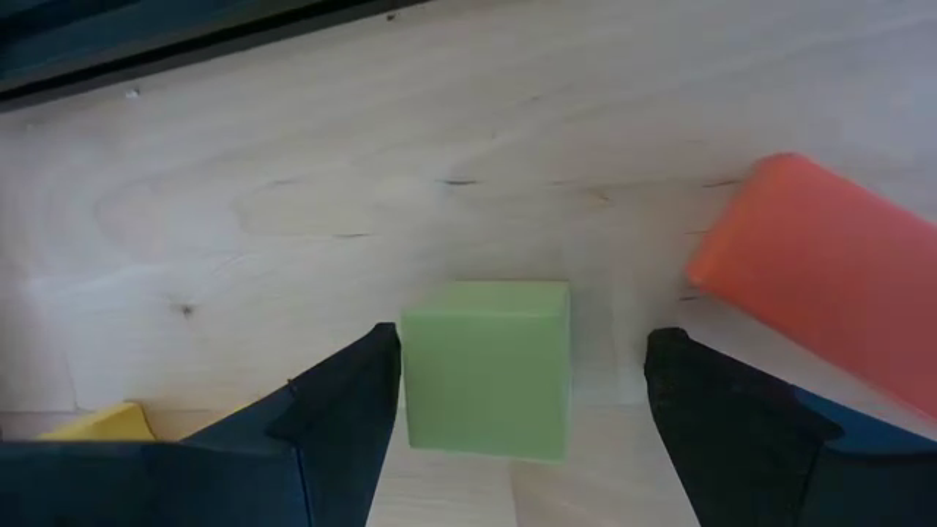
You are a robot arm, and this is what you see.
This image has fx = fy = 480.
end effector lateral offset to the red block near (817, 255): 5.4 centimeters to the right.
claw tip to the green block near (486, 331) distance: 2.3 centimeters.
